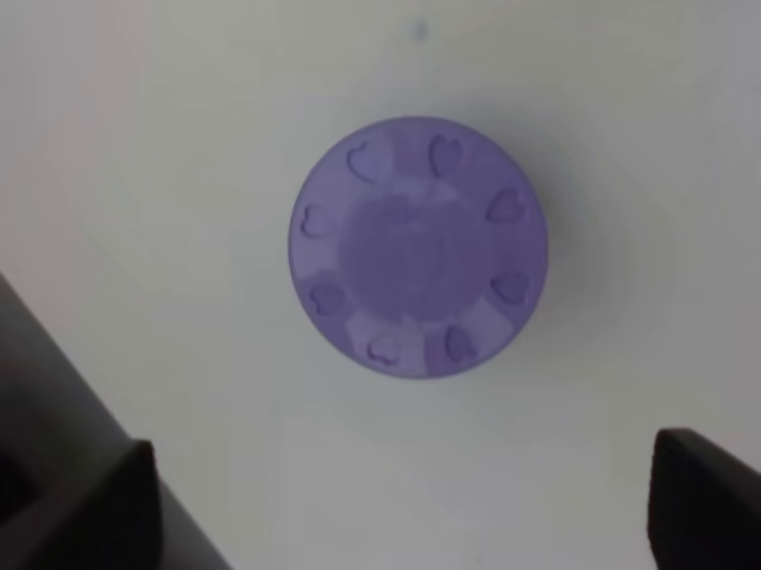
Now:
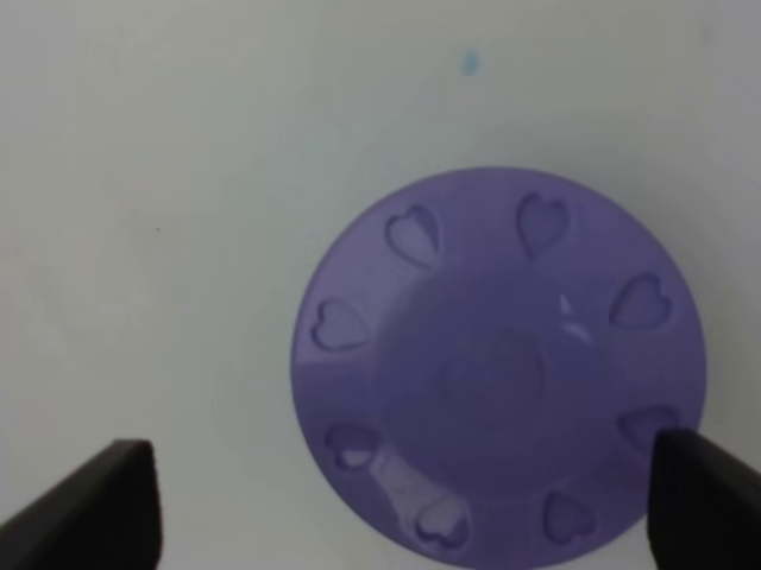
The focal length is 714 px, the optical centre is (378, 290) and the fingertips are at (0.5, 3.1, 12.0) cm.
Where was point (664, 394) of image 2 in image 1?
[519, 265]
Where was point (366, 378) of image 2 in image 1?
[335, 253]
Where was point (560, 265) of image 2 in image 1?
[456, 182]
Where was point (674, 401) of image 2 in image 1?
[526, 270]
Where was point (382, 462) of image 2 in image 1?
[345, 309]
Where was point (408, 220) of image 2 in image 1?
[362, 151]
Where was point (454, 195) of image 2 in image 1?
[390, 135]
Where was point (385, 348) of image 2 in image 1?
[347, 235]
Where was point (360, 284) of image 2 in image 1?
[331, 194]
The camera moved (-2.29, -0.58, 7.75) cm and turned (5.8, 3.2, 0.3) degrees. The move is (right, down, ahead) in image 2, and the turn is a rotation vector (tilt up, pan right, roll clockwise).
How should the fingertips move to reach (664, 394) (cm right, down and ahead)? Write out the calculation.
Match in image 1: (519, 265)
Lens distortion: small
Without the rotation = (519, 265) rotated by (-5.8, -3.2, -0.3) degrees = (478, 337)
Disparity in x = 478 - 664 = -186 px
Pixels from centre = 478 - 378 = 100 px
Depth = (focal length * move right - pixels from centre * move ahead) / disparity = (714 * (-2.29) - 100 * 7.75) / (-186) = (-1635.06 - 775) / (-186) = -2410.06 / (-186) = 13.0 cm
Right of the camera = (x - centre x) * depth / focal length = (664 - 378) * 13.0 / 714 = 5.2 cm
Down from the camera = (y - centre y) * depth / focal length = (394 - 290) * 13.0 / 714 = 1.9 cm
Offset = (right, down, depth) - fingertips = (5.2, 1.9, 13.0) - (0.5, 3.1, 12.0) = (4.7, -1.2, 1.0) cm
If I closed now, would that point be between the fingertips? maybe
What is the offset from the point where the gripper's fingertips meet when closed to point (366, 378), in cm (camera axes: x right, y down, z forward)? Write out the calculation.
Match in image 1: (335, 253)
Lens distortion: small
Without the rotation = (335, 253) rotated by (-5.8, -3.2, -0.3) degrees = (295, 326)
Disparity in x = 295 - 366 = -71 px
Pixels from centre = 295 - 378 = -83 px
Depth = (focal length * move right - pixels from centre * move ahead) / disparity = (714 * (-2.29) - (-83) * 7.75) / (-71) = (-1635.06 - (-643.25)) / (-71) = -991.81 / (-71) = 14.0 cm
Right of the camera = (x - centre x) * depth / focal length = (366 - 378) * 14.0 / 714 = -0.2 cm
Down from the camera = (y - centre y) * depth / focal length = (378 - 290) * 14.0 / 714 = 1.7 cm
Offset = (right, down, depth) - fingertips = (-0.2, 1.7, 14.0) - (0.5, 3.1, 12.0) = (-0.7, -1.4, 2.0) cm
If I closed now, would that point be between the fingertips? no
